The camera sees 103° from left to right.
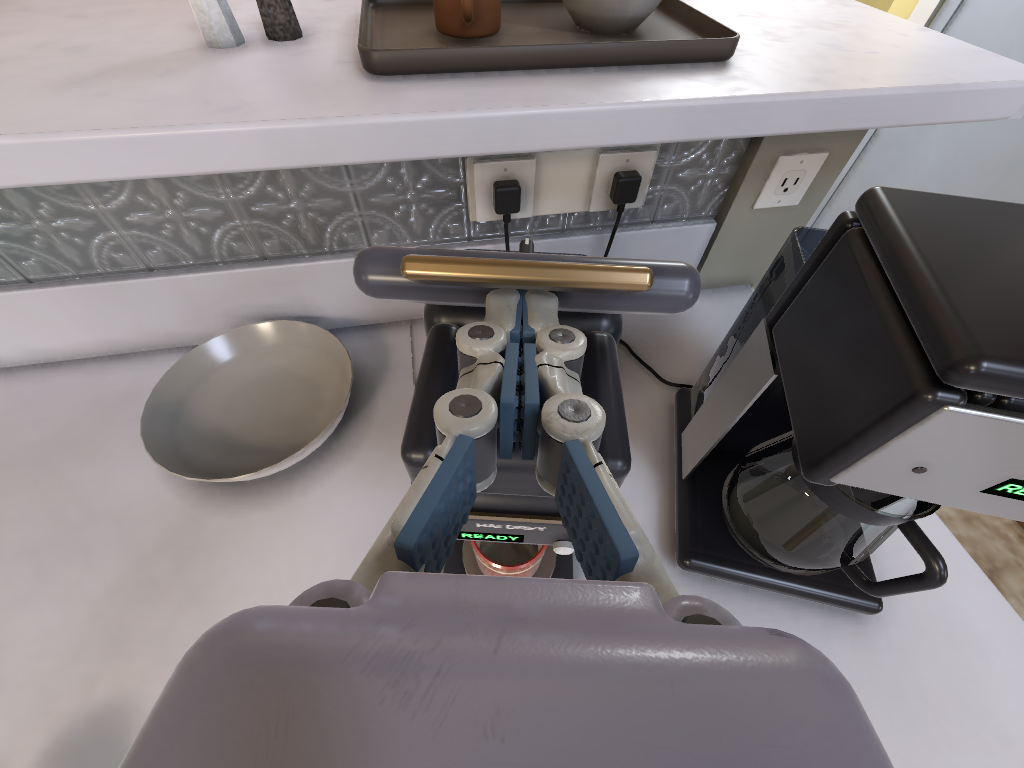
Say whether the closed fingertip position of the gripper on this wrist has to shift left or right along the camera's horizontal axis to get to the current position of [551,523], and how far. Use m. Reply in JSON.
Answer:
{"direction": "right", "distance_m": 0.021}

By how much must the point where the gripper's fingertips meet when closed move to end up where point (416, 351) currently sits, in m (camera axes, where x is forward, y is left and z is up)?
(0.552, 0.164, 0.040)

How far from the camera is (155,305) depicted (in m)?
0.614

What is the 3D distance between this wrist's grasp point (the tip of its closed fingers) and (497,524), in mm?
159

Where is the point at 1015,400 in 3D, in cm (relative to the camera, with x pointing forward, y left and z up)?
(20.1, -24.7, -0.8)

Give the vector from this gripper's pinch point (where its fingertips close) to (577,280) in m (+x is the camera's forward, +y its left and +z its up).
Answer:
(-0.012, -0.017, 0.017)

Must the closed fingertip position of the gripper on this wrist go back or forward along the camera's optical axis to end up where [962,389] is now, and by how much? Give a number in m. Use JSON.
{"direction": "forward", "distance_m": 0.065}

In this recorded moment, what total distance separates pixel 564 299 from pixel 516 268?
0.102 feet

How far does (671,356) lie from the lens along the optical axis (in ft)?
2.286

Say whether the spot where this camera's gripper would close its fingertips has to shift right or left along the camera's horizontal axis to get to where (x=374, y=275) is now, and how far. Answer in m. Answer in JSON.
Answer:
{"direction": "left", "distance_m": 0.053}

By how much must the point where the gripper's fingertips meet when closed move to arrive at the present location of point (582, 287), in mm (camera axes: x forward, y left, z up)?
(-11, -19, 16)

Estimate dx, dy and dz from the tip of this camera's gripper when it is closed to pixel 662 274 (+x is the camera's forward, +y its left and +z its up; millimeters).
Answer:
(8, -51, 25)

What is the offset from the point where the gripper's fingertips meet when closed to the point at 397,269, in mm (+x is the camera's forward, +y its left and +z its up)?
(9, 44, 27)

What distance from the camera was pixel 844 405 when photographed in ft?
0.848

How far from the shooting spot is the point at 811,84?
16.31 inches

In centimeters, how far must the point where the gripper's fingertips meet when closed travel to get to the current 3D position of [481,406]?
5.0

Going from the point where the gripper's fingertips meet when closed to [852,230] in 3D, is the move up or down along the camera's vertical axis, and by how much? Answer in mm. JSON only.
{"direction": "up", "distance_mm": 94}

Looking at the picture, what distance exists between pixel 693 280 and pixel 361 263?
0.121 m

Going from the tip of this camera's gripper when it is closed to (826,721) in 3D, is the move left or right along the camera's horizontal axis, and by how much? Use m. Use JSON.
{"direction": "right", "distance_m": 0.028}
